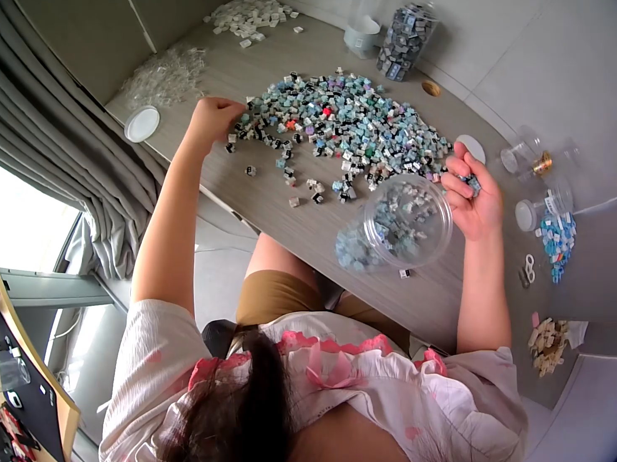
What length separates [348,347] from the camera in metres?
0.301

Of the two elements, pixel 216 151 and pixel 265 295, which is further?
pixel 265 295

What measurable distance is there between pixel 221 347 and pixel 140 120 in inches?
18.55

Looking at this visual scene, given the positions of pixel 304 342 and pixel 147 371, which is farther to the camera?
pixel 304 342

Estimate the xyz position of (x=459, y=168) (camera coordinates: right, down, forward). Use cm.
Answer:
(18.0, -7.2, 26.1)

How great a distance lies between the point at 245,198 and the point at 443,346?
0.424 m

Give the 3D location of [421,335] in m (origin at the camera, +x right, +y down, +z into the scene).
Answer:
(0.191, 0.177, 0.378)

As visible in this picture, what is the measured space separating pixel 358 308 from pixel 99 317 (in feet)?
5.073

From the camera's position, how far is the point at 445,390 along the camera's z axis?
0.626ft

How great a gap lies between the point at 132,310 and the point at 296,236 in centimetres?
26.2

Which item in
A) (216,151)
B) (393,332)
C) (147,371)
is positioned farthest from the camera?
(393,332)

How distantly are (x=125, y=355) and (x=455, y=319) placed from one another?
0.485m

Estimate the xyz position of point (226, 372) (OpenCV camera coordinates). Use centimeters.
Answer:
(-8.5, 15.0, 23.1)

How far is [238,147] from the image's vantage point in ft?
1.346

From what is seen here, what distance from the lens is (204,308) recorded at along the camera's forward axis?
1.119m

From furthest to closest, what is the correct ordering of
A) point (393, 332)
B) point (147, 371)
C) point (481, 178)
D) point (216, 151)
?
point (393, 332) > point (216, 151) > point (481, 178) > point (147, 371)

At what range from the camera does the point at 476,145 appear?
435 millimetres

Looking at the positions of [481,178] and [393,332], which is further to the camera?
[393,332]

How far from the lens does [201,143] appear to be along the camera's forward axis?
13.03 inches

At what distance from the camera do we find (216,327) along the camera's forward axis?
1.440ft

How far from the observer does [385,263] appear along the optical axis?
39.0 centimetres

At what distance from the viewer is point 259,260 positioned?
24.21 inches

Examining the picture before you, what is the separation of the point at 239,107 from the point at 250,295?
385 millimetres
